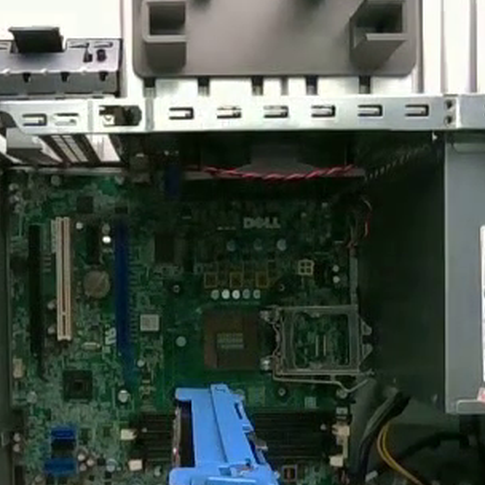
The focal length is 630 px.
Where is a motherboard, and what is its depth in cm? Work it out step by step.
Position in the image: (158, 284)
Endpoints: (11, 337), (364, 337)
Span in the image = 364 − 11 = 353 px
Actual span ≈ 24.6 cm
Distance from the camera = focal length × actual span ÷ span in the image = 630 × 24.6 ÷ 353 = 43.9 cm
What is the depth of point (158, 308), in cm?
45.0
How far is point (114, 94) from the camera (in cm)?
33.7
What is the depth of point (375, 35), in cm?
41.8
